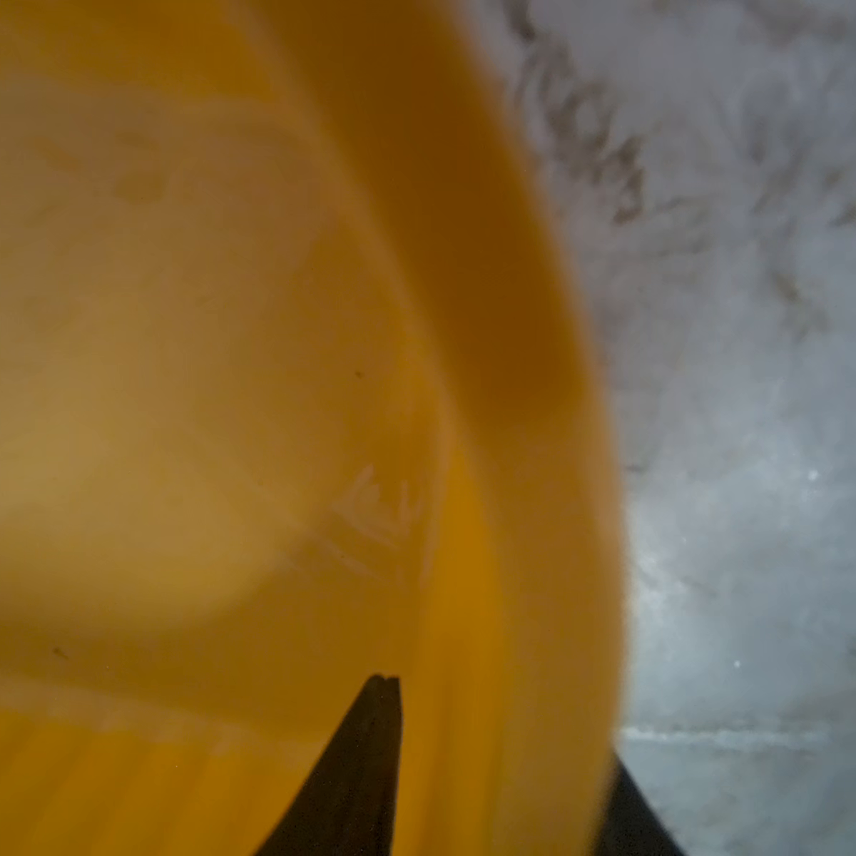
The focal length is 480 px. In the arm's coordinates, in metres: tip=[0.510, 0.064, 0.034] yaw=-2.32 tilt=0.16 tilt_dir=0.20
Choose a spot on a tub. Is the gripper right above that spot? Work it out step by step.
Tub: pixel (167, 372)
Where the gripper would land: (481, 643)
Error right in the picture ≈ -0.059 m
Error up in the picture ≈ 0.057 m
Picture right, in the arm's axes = (cos(yaw), sin(yaw)) = (cos(-2.32), sin(-2.32)) = (-0.681, -0.732)
Picture up, in the arm's axes = (-sin(yaw), cos(yaw)) = (0.732, -0.681)
Move = error right × picture right + error up × picture up = -0.059 × (-0.681, -0.732) + 0.057 × (0.732, -0.681) = (0.082, 0.004) m
Goal = tip + move = (0.510, 0.064) + (0.082, 0.004) = (0.592, 0.068) m
Length of the move = √(0.082² + 0.004²) = 0.082 m
Lined up (within 0.02 m)? 0.082 ≥ 0.02, so no
